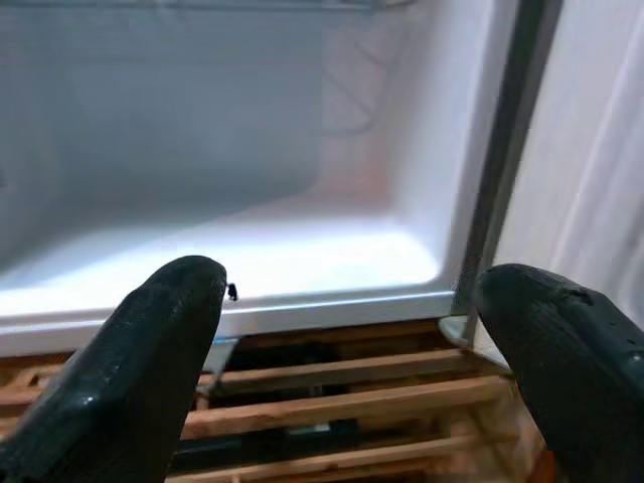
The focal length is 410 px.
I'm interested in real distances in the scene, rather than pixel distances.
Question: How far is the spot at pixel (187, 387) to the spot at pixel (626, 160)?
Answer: 20.3cm.

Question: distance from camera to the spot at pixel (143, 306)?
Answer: 6.9cm.

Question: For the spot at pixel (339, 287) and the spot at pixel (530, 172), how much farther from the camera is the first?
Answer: 5.9cm.

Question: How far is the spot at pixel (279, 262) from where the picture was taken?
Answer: 33.5cm.

